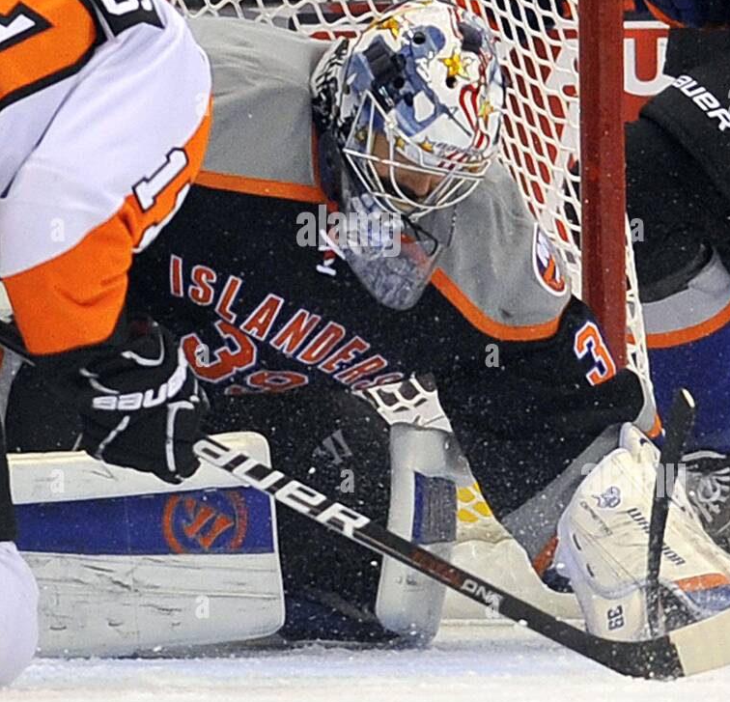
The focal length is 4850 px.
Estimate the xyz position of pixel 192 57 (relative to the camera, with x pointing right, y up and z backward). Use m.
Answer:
(-0.18, 0.30, -4.96)

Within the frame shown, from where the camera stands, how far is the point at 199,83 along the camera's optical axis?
4.95m

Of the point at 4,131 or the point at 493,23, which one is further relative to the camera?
the point at 493,23

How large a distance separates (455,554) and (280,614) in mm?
621

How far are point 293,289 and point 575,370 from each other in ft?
1.13

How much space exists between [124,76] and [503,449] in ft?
3.61

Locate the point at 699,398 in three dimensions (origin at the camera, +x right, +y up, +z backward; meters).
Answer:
(0.45, -0.06, -6.51)

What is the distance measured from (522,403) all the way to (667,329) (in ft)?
2.59

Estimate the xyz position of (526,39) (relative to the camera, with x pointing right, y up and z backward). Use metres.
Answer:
(0.21, 0.40, -6.15)

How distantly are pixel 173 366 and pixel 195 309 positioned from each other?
697 mm

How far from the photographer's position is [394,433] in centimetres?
610

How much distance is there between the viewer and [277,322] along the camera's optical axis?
5.75 m

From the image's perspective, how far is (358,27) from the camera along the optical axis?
20.6ft

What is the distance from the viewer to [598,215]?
5.94 meters

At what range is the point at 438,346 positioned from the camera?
5770mm

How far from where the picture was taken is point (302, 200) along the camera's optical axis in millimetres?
5666

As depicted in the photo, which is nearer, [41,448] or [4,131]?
[4,131]

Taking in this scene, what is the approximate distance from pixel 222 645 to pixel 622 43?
2.87 feet

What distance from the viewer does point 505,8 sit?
6.16 metres

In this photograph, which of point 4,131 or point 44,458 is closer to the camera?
point 4,131

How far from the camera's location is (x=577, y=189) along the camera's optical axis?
5.97m
